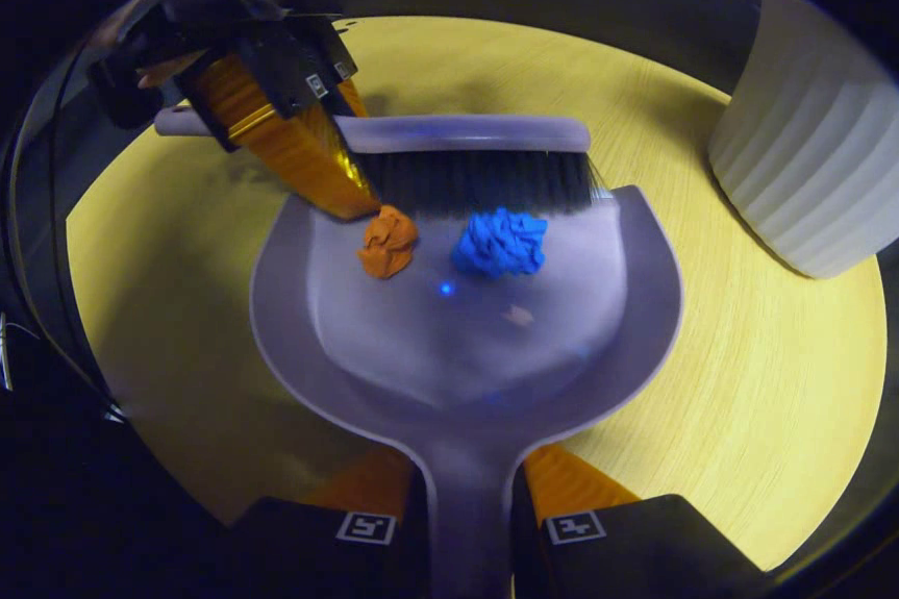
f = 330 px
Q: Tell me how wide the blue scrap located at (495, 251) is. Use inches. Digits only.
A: 1.6
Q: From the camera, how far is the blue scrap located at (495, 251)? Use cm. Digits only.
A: 15.9
